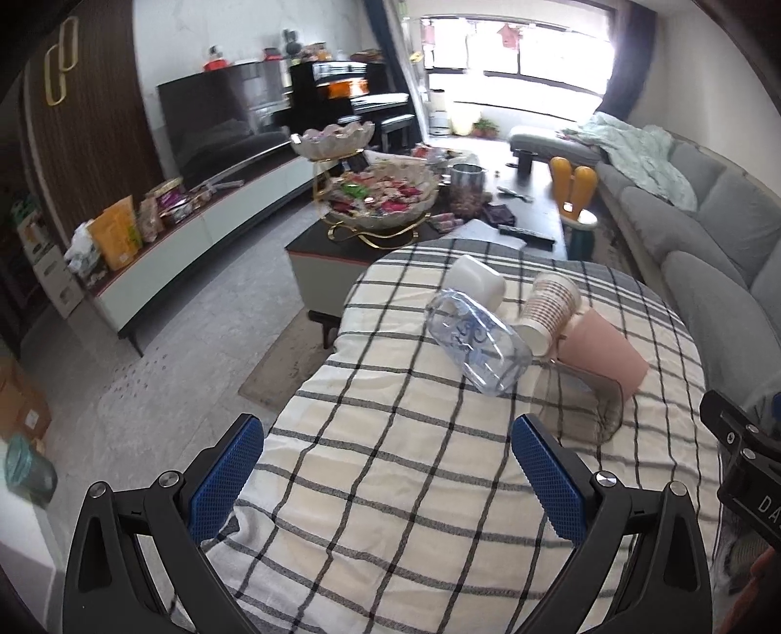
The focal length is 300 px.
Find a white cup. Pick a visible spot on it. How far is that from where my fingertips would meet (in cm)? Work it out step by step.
Where the fingertips would meet: pixel (386, 409), depth ≈ 13.1 cm
White cup: pixel (476, 282), depth ≈ 35.5 cm
Ahead = object depth - fingertip depth = 35.5 - 13.1 = 22.4 cm
Right of the fingertips ≈ 11.0 cm
Down from the fingertips ≈ -9.5 cm
Distance = sqrt(ahead^2 + right^2 + down^2) = sqrt(22.4^2 + 11.0^2 + (-9.5)^2) = 26.7 cm
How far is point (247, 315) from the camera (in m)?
1.198
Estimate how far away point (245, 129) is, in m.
1.584
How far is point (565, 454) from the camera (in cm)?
7.6
